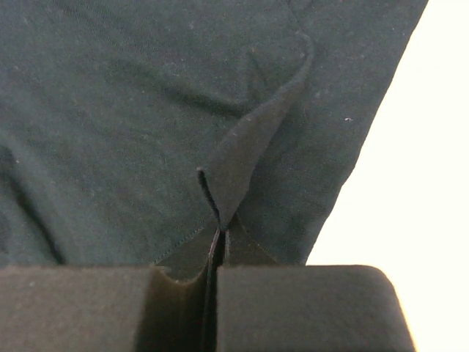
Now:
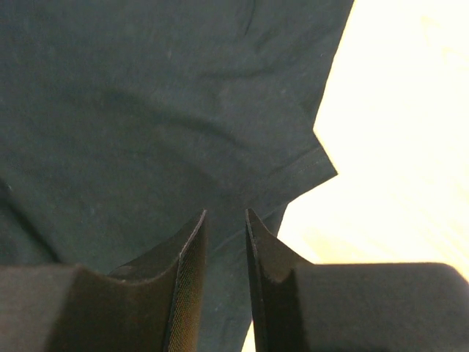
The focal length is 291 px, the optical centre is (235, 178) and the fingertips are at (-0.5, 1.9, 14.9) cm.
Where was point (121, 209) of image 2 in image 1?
[123, 195]
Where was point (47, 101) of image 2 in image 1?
[59, 69]
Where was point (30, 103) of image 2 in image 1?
[42, 70]
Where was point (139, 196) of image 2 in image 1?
[145, 183]
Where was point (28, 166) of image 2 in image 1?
[35, 139]
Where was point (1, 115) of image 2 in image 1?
[14, 81]
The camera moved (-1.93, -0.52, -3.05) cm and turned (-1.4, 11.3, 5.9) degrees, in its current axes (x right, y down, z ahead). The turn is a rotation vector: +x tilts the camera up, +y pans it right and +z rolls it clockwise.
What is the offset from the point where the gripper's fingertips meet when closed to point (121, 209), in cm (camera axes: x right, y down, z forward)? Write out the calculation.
Same point in image 1: (123, 195)
Lens distortion: small
Corrected for the turn = (123, 195) rotated by (1.4, -11.3, -5.9) degrees = (53, 205)
Shift in x = 53 - 121 = -68 px
Pixels from centre = 53 - 235 = -182 px
Depth = (focal length × move right - pixels from centre × move ahead) / shift = (291 × (-1.93) - (-182) × (-3.05)) / (-68) = (-561.63 - 555.1) / (-68) = -1116.73 / (-68) = 16.4 cm
Right of the camera = (x - centre x) × depth / focal length = (121 - 235) × 16.4 / 291 = -6.4 cm
Down from the camera = (y - centre y) × depth / focal length = (209 - 178) × 16.4 / 291 = 1.7 cm
From the fingertips = (right, down, depth) - fingertips = (-6.4, 1.7, 16.4) - (-0.5, 1.9, 14.9) = (-5.9, -0.2, 1.5) cm
Between the fingers? no
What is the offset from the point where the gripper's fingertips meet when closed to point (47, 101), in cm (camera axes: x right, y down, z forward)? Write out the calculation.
Same point in image 1: (59, 69)
Lens distortion: small
Corrected for the turn = (59, 69) rotated by (1.4, -11.3, -5.9) degrees = (-47, 67)
Shift in x = -47 - 47 = -94 px
Pixels from centre = -47 - 235 = -282 px
Depth = (focal length × move right - pixels from centre × move ahead) / shift = (291 × (-1.93) - (-282) × (-3.05)) / (-94) = (-561.63 - 860.1) / (-94) = -1421.73 / (-94) = 15.1 cm
Right of the camera = (x - centre x) × depth / focal length = (47 - 235) × 15.1 / 291 = -9.8 cm
Down from the camera = (y - centre y) × depth / focal length = (101 - 178) × 15.1 / 291 = -4.0 cm
From the fingertips = (right, down, depth) - fingertips = (-9.8, -4.0, 15.1) - (-0.5, 1.9, 14.9) = (-9.3, -5.9, 0.2) cm
Between the fingers? no
